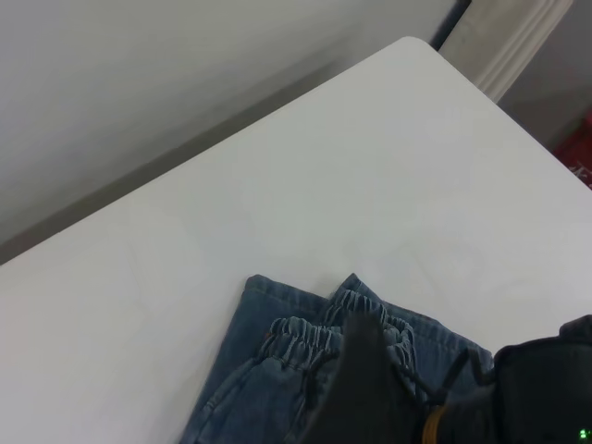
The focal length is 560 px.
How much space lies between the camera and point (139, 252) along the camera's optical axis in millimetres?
503

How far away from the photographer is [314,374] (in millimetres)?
481

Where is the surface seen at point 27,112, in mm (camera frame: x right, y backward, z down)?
(-210, -438, -89)

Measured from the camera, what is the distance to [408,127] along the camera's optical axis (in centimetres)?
69.6

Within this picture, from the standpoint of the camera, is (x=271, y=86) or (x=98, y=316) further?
(x=271, y=86)

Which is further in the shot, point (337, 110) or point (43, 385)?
point (337, 110)

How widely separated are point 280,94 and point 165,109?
0.713 ft

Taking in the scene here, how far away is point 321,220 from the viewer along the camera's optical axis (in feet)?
1.92

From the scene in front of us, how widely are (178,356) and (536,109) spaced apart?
1186 millimetres

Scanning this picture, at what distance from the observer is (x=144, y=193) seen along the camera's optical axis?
20.92 inches

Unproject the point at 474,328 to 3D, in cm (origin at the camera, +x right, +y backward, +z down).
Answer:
(17.4, -57.7, 10.2)

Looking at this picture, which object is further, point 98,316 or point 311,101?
point 311,101

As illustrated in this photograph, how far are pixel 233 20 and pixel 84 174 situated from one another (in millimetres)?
208

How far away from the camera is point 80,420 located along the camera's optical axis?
0.43 meters

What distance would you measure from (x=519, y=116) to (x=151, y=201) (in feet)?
3.77

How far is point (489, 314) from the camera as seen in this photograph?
59.1 centimetres

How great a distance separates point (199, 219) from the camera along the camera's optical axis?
538 mm

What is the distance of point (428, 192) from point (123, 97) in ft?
1.13

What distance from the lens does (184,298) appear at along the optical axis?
1.632 ft

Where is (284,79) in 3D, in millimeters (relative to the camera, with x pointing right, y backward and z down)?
(-23, -732, -193)

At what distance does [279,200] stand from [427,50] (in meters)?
0.36
